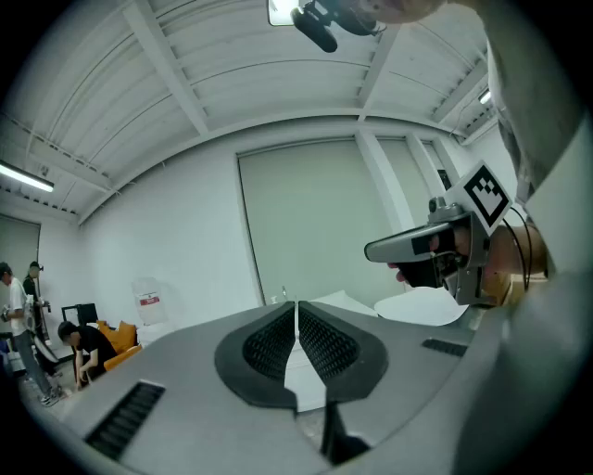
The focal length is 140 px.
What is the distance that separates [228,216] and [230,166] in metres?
0.575

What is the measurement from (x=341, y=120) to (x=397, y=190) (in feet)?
3.817

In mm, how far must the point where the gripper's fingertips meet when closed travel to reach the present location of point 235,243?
1241

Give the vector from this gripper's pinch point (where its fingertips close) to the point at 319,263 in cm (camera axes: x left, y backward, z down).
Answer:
(-21.8, -127.8, 22.5)

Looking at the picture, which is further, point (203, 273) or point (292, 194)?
point (292, 194)

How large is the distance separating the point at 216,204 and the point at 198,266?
63.4 cm

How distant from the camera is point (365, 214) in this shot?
1494mm

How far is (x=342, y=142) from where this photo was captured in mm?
1644

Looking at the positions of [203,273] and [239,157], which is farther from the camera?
[239,157]

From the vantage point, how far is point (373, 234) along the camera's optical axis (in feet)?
4.799

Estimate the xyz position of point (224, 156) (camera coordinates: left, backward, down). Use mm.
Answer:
(817, -1358, -899)

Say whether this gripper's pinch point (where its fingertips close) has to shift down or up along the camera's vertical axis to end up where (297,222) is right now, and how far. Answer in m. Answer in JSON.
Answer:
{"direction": "up", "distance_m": 0.193}

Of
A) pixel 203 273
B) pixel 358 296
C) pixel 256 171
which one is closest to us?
pixel 203 273

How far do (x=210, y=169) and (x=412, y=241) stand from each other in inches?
70.14

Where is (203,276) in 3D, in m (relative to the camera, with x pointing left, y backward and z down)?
(0.888, -1.159, 0.385)

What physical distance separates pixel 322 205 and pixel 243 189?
2.976 ft

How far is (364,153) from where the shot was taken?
157.6cm

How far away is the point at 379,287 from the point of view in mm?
1371

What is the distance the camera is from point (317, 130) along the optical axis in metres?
1.461

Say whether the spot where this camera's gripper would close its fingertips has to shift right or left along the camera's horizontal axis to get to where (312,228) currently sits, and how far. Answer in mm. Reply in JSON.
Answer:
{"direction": "right", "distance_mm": 156}

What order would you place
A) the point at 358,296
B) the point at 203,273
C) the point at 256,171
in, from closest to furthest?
the point at 203,273 < the point at 358,296 < the point at 256,171

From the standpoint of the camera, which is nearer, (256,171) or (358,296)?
(358,296)

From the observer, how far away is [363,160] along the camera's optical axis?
5.296 ft

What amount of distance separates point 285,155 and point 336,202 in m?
0.845

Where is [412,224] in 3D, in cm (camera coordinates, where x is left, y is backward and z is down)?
(-132.7, -133.2, -12.2)

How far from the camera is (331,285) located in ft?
4.455

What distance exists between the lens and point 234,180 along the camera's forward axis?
4.371 ft
